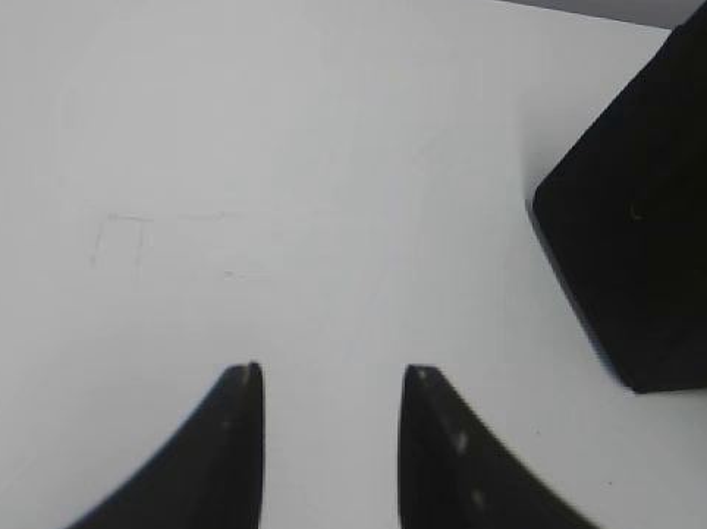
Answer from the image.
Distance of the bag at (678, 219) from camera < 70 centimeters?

Yes.

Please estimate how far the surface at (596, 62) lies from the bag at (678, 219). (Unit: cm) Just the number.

28.6

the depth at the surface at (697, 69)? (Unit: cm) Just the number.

33.9

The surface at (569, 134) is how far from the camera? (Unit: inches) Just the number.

20.9

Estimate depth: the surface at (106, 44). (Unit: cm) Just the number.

51.2

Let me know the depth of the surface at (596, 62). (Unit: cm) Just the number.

59.6

